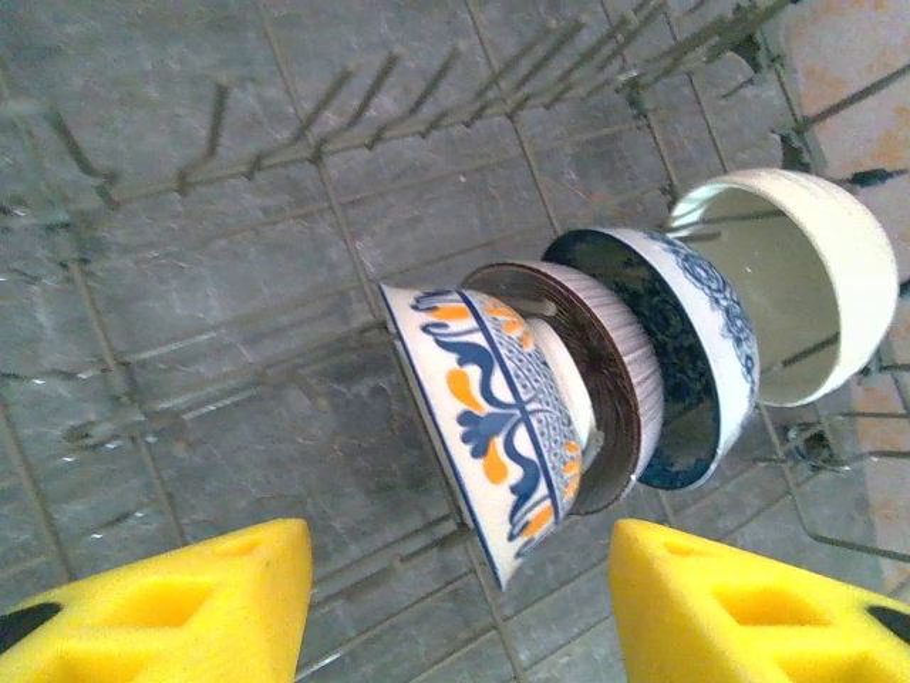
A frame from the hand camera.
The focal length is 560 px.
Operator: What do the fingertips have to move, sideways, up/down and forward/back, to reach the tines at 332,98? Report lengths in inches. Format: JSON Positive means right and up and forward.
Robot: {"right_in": -2.8, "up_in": 2.2, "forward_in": 10.2}
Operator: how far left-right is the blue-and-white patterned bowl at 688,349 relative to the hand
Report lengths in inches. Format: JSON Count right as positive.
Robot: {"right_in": 3.2}
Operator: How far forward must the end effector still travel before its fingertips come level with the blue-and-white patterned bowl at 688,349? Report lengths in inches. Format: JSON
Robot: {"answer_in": 4.2}
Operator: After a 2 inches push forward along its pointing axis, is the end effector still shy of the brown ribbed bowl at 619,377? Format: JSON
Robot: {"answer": true}
